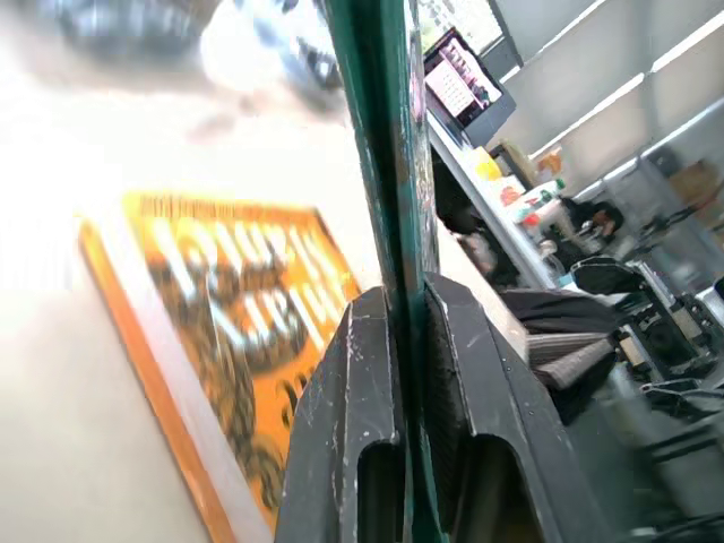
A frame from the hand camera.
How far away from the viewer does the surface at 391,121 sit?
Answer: 6.6 centimeters
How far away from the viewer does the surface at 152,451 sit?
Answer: 17.5 centimeters
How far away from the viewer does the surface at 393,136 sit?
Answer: 6.7 centimeters
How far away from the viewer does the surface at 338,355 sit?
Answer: 7.1 centimeters
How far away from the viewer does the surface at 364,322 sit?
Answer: 7.5 centimeters
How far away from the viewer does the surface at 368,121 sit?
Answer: 6.6 centimeters
